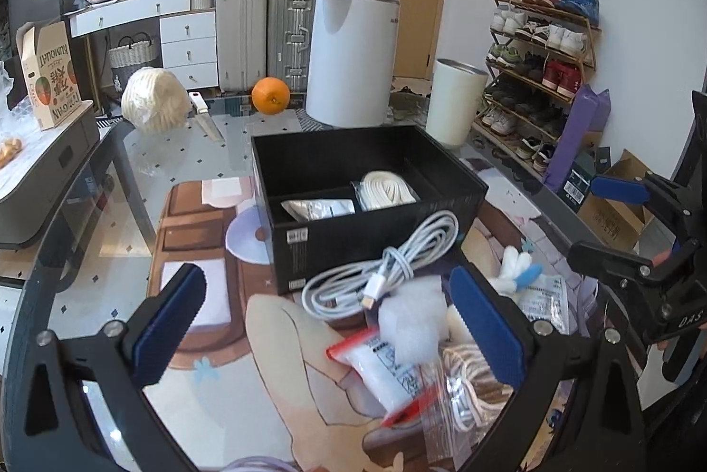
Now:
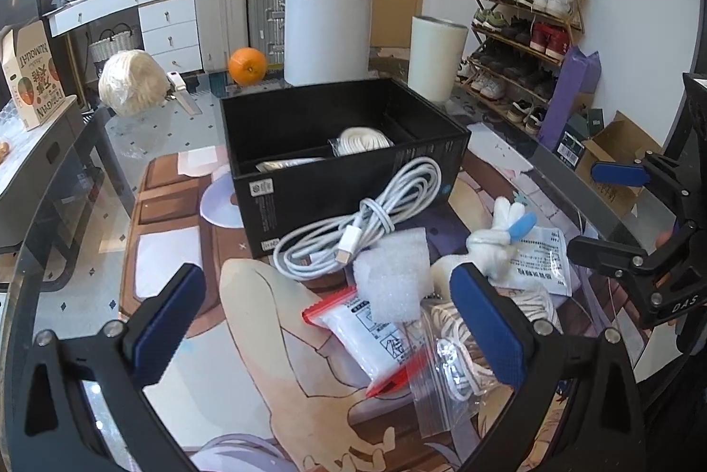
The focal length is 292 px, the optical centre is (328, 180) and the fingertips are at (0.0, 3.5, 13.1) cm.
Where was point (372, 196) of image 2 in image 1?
[395, 245]
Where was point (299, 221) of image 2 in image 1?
[325, 264]
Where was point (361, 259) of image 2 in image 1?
[384, 306]
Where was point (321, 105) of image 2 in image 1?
[347, 149]
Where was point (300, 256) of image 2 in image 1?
[327, 299]
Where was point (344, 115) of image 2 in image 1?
[367, 159]
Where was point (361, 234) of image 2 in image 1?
[384, 282]
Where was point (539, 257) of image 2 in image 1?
[541, 303]
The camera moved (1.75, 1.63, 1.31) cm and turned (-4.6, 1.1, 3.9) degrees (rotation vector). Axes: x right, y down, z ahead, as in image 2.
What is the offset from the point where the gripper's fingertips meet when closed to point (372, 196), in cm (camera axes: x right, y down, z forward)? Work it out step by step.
In image 1: (395, 245)
Lens distortion: too large to triangulate
Depth ≈ 20.4 cm
Right of the camera = (x − centre x) × depth / focal length = (372 − 328) × 20.4 / 292 = 3.1 cm
Down from the camera = (y − centre y) × depth / focal length = (196 − 180) × 20.4 / 292 = 1.1 cm
From the fingertips = (right, down, depth) − fingertips = (3.1, 1.1, 20.4) − (0.0, 3.5, 13.1) = (3.1, -2.4, 7.3) cm
Would the fingertips close on that exact spot? no
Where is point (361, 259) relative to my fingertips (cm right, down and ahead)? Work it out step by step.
In image 1: (384, 306)
Lens distortion: too large to triangulate
Depth ≈ 14.6 cm
Right of the camera ≈ 1.7 cm
Down from the camera ≈ 4.1 cm
From the fingertips = (right, down, depth) − fingertips = (1.7, 4.1, 14.6) − (0.0, 3.5, 13.1) = (1.7, 0.6, 1.5) cm
Would the fingertips close on that exact spot? maybe
